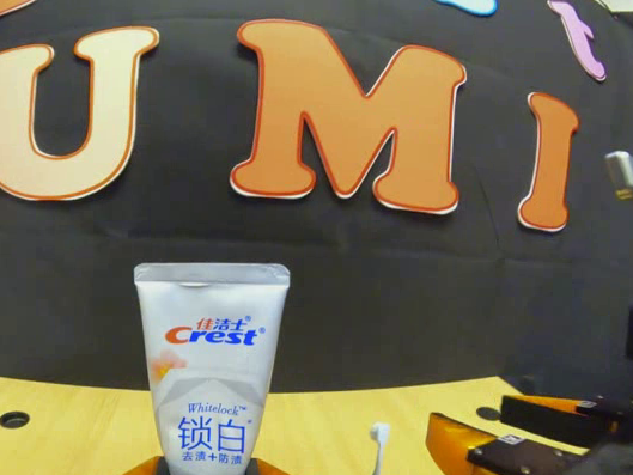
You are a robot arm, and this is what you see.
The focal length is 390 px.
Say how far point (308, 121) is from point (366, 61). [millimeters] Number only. 161
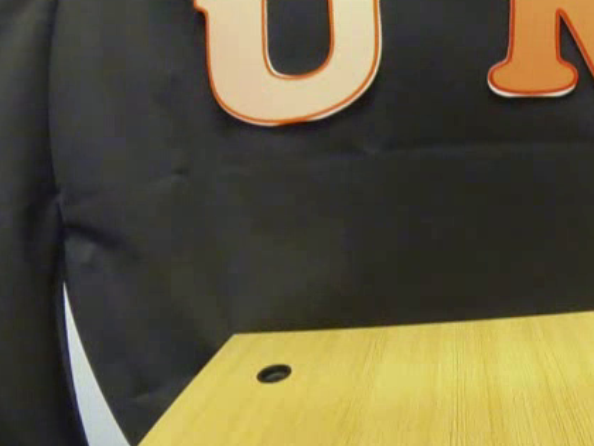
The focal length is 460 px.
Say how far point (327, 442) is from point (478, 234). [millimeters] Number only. 399
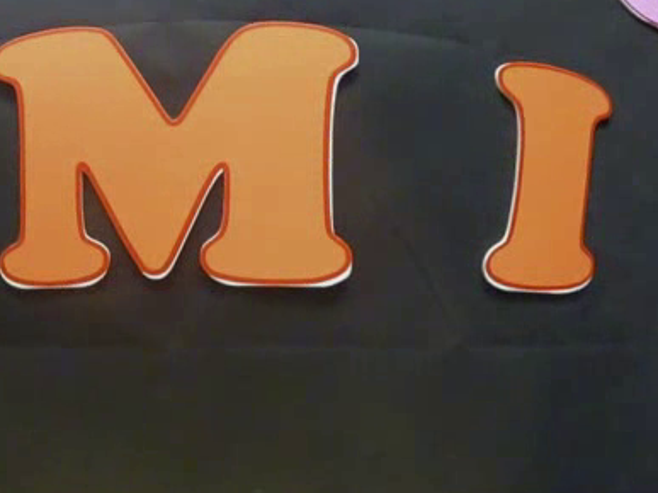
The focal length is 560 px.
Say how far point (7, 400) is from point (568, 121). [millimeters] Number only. 741
